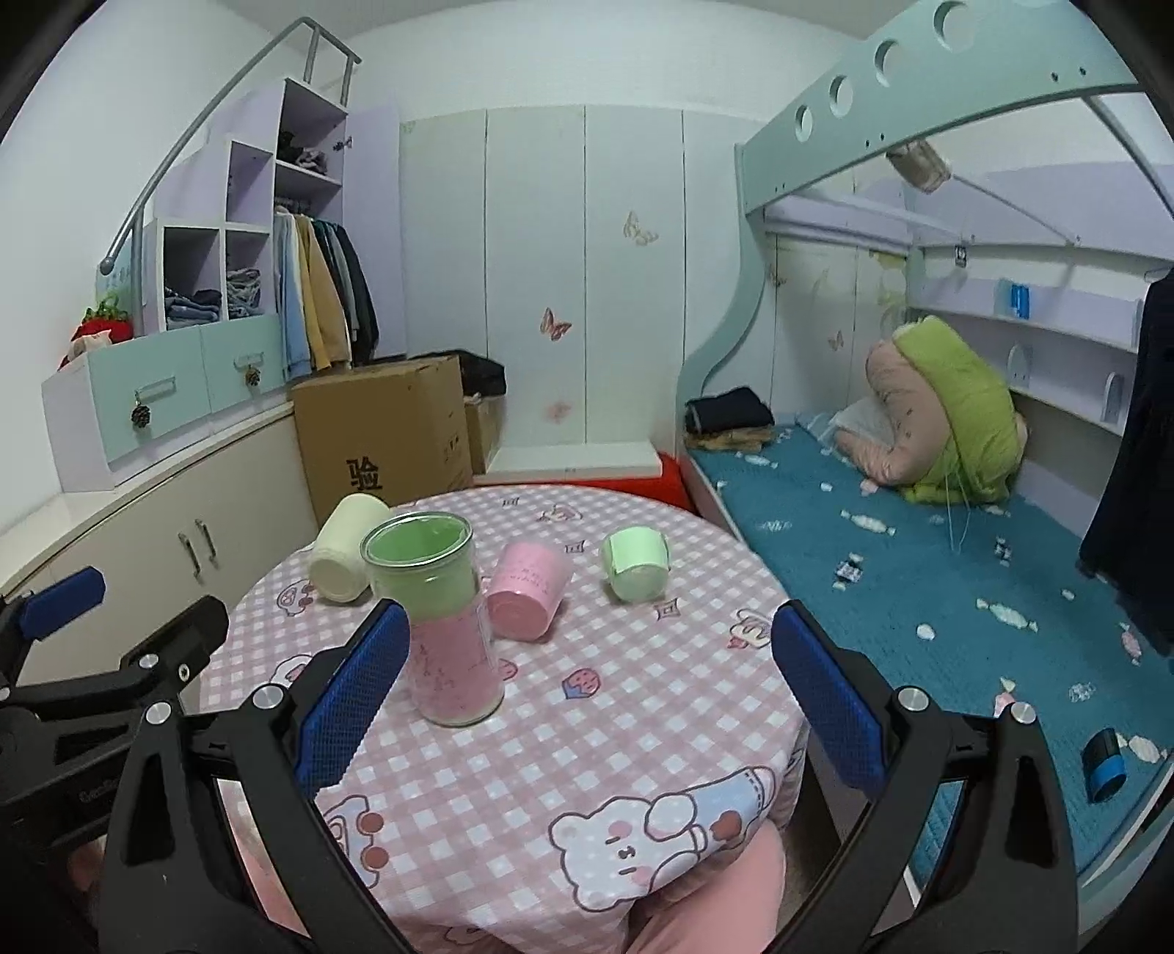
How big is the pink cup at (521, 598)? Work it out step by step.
True size: about 8.2 cm
Edges: (505, 637), (544, 546)
Size in pixels = sqrt((544 - 505)^2 + (637 - 546)^2) = 99 px
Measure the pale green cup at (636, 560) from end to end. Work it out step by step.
True size: about 6.7 cm
Edges: (630, 528), (644, 601)
Size in pixels = sqrt((644 - 630)^2 + (601 - 528)^2) = 74 px
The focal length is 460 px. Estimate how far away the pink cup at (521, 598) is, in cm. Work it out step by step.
Distance from the camera = focal length * true size / size in pixels = 460 * 8.2 / 99 = 38.1 cm
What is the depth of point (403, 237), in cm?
154.6
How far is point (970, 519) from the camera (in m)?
0.989
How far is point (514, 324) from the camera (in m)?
1.703
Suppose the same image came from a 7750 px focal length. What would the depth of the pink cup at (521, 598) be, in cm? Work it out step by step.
Distance from the camera = focal length * true size / size in pixels = 7750 * 8.2 / 99 = 641.9 cm
